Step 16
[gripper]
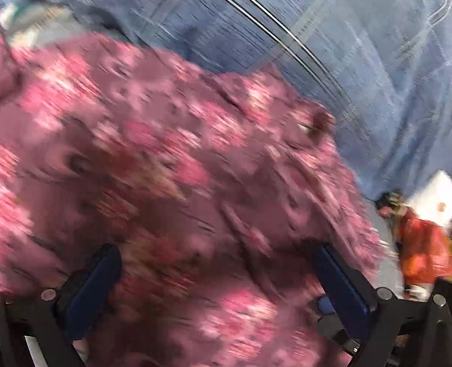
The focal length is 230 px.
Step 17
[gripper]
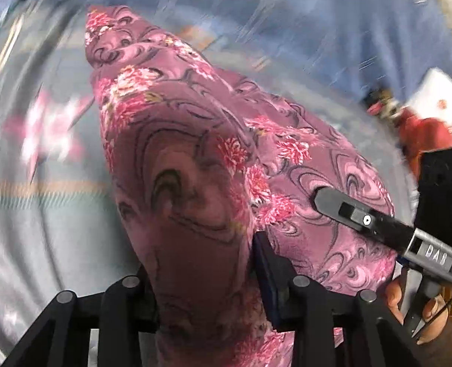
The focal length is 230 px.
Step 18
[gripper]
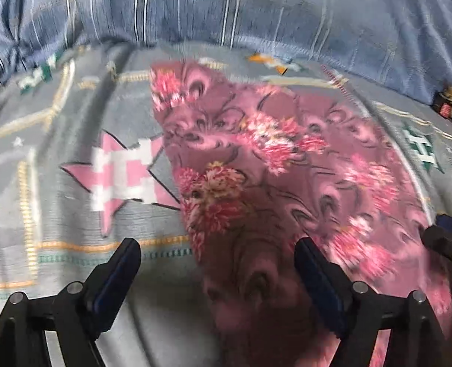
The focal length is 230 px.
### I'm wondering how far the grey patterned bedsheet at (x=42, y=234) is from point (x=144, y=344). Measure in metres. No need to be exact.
0.10

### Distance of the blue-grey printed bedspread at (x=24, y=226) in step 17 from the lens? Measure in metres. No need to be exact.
0.13

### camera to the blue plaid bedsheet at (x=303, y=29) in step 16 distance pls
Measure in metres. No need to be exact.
0.21

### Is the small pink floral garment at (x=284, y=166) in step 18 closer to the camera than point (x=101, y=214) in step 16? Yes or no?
No

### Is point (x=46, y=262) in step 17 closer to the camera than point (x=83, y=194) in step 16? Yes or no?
No

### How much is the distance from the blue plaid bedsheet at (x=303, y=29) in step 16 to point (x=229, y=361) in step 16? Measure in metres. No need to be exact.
0.33

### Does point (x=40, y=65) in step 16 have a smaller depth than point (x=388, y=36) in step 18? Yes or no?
Yes

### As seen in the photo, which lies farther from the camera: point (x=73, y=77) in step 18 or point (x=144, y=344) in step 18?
point (x=73, y=77) in step 18

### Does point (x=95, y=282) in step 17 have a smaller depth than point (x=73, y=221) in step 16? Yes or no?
No

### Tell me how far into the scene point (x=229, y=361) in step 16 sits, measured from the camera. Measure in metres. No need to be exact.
0.13

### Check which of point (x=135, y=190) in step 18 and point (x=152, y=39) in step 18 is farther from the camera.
point (x=152, y=39) in step 18

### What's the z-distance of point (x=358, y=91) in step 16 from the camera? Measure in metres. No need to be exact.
0.29

